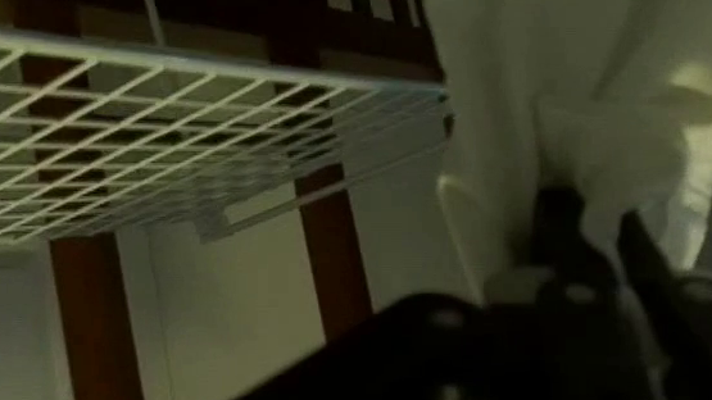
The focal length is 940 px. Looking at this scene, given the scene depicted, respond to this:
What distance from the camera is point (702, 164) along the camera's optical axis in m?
0.153

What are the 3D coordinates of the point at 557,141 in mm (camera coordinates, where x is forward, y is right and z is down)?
(155, 34, -10)

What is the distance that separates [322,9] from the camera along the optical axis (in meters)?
1.136

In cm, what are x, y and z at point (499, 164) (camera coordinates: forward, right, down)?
(16.0, 2.5, -0.6)

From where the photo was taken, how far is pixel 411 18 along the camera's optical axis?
1.305 m

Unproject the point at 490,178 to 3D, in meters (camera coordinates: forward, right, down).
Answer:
(0.161, 0.023, -0.004)

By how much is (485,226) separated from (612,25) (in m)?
0.041

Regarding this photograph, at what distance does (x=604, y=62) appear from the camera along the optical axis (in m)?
0.150

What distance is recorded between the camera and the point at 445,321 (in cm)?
11.9

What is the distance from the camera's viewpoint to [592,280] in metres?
0.130

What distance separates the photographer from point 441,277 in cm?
130.1

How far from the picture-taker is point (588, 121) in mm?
152

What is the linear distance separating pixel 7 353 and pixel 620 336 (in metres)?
0.696

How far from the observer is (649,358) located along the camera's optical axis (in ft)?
0.393

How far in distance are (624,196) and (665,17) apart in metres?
0.030
